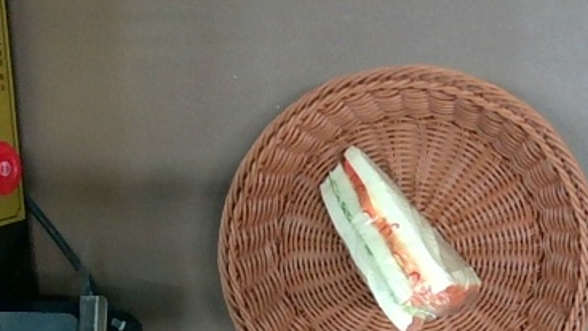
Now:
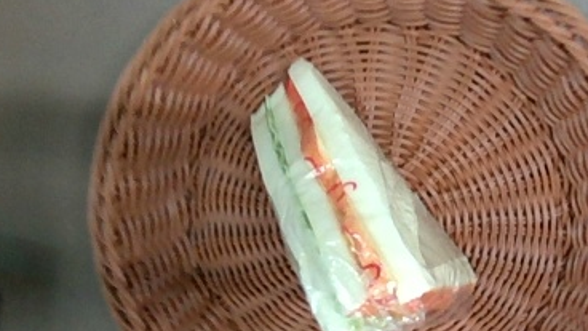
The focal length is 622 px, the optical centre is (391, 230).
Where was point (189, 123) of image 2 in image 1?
[277, 193]
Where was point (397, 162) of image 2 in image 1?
[419, 207]
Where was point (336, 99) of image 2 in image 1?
[378, 171]
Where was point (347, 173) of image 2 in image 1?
[392, 218]
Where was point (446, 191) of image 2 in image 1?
[454, 224]
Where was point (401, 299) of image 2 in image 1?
[434, 291]
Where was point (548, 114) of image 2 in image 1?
[518, 167]
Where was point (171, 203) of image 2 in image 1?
[267, 248]
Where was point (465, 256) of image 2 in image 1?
[471, 267]
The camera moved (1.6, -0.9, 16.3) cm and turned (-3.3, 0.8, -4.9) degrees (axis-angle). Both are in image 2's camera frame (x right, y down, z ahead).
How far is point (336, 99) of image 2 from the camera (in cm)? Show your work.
In image 1: (378, 171)
Lens distortion: small
With the camera's turn undone = (378, 171) rotated by (3.3, -0.8, 4.9) degrees = (376, 133)
Shift in x = 376 - 336 = 40 px
Pixels from centre = 376 - 391 = -15 px
Depth = (focal length * move right - pixels from centre * move ahead) / shift = (622 * 1.6 - (-15) * 16.3) / 40 = (995.2 - (-244.5)) / 40 = 1239.7 / 40 = 31.0 cm
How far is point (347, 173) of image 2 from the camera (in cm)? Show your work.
In image 1: (392, 218)
Lens distortion: small
With the camera's turn undone = (392, 218) rotated by (3.3, -0.8, 4.9) degrees = (386, 182)
Shift in x = 386 - 347 = 39 px
Pixels from centre = 386 - 391 = -5 px
Depth = (focal length * move right - pixels from centre * move ahead) / shift = (622 * 1.6 - (-5) * 16.3) / 39 = (995.2 - (-81.5)) / 39 = 1076.7 / 39 = 27.6 cm
